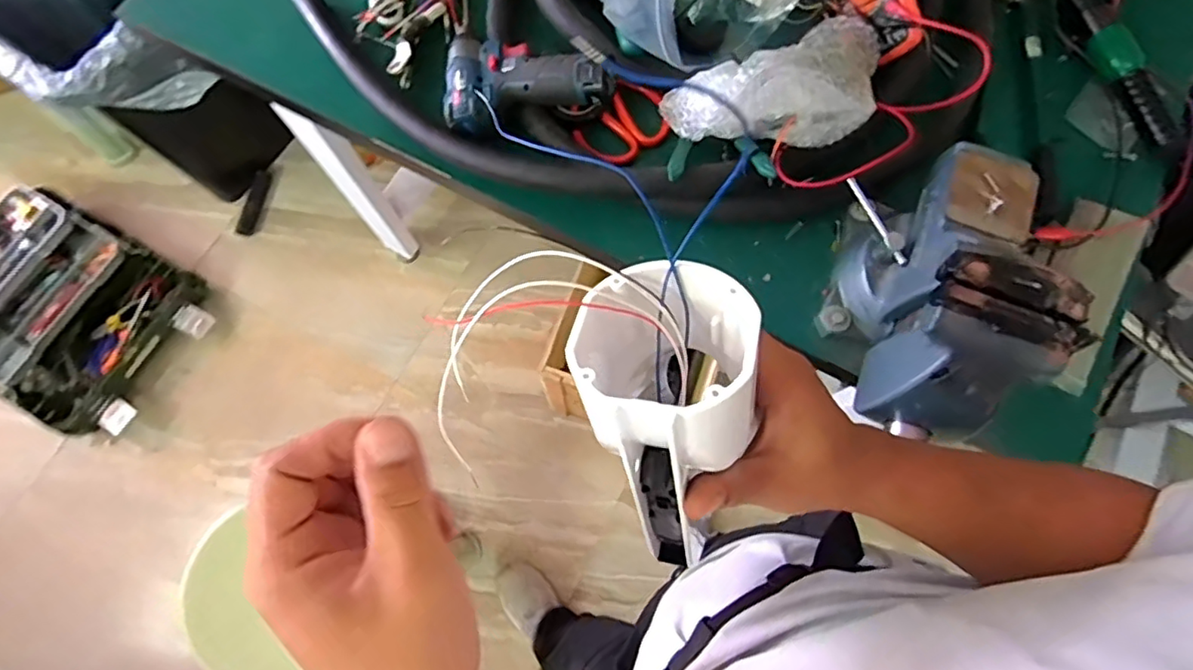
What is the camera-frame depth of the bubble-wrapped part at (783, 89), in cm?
61.3
